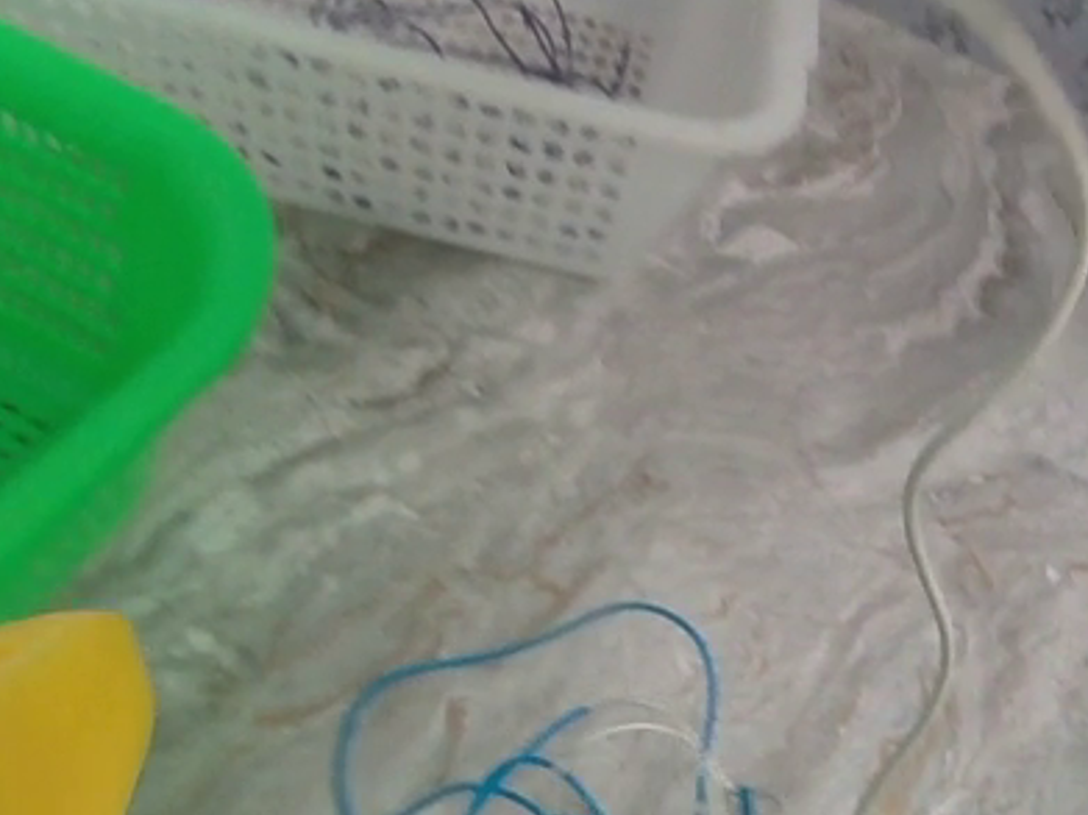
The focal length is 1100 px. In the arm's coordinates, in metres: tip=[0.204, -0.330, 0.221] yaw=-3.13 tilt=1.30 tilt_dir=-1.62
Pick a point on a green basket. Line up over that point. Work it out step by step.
Green basket: pixel (34, 251)
Going straight down, the gripper lands: below the image
Offset right in the image ≈ -0.155 m
Offset up in the image ≈ 0.188 m
Image right, in the arm's axes = (cos(yaw), sin(yaw)) = (cos(-3.13), sin(-3.13)) = (-1.000, -0.012)
Image up, in the arm's axes = (-sin(yaw), cos(yaw)) = (0.012, -1.000)
Move = offset right × image right + offset up × image up = -0.155 × (-1.000, -0.012) + 0.188 × (0.012, -1.000) = (0.157, -0.186) m
Target = tip + move = (0.204, -0.330) + (0.157, -0.186) = (0.361, -0.516) m
Length of the move = √(0.157² + (-0.186)²) = 0.243 m
Lined up before the move (within 0.02 m)? 0.243 ≥ 0.02, so no
